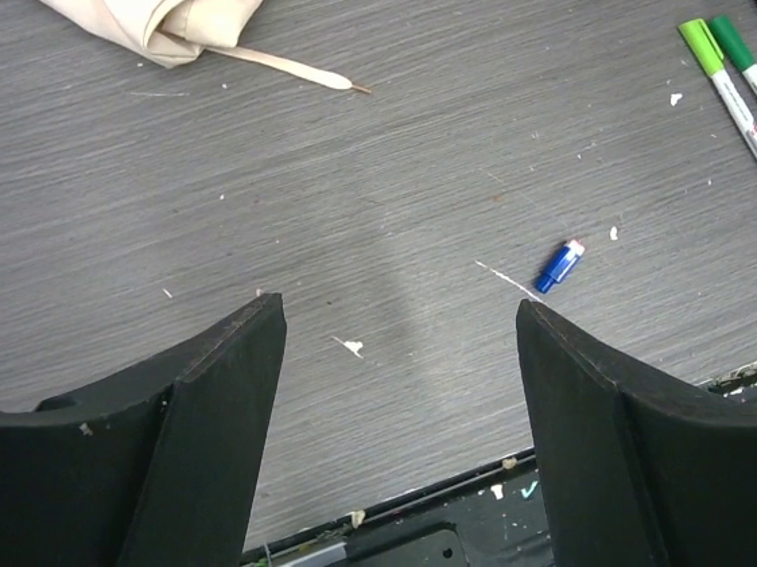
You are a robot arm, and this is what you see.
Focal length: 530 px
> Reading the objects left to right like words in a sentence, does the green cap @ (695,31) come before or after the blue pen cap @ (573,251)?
After.
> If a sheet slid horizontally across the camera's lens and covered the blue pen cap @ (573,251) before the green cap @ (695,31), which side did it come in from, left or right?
Left.
